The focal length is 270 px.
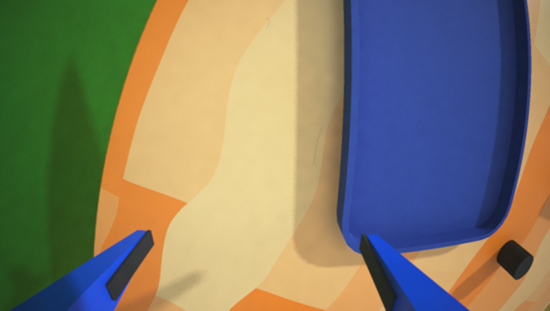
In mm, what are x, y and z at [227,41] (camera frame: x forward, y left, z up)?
(130, 25, 61)

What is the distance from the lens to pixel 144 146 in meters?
0.146

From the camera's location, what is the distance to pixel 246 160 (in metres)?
0.147

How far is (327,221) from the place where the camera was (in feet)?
0.514

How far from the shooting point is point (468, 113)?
5.31 inches

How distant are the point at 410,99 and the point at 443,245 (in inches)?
3.89

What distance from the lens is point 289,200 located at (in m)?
0.153

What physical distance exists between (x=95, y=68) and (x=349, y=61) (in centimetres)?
62.0

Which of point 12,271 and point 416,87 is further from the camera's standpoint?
point 12,271

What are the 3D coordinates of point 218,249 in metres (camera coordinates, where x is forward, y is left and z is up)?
(0.163, 0.036, -0.061)

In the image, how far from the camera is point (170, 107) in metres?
0.140

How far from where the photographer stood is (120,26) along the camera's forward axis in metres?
0.525

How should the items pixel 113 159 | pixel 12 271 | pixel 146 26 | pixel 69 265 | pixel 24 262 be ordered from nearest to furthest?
1. pixel 146 26
2. pixel 113 159
3. pixel 12 271
4. pixel 24 262
5. pixel 69 265

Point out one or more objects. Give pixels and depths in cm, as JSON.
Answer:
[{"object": "cap", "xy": [514, 259], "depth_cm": 14.6}, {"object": "tray", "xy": [432, 119], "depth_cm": 13.6}]

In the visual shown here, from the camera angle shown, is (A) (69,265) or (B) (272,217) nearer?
(B) (272,217)

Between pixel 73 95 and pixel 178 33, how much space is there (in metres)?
0.528

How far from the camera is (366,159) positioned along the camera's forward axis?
0.143 metres
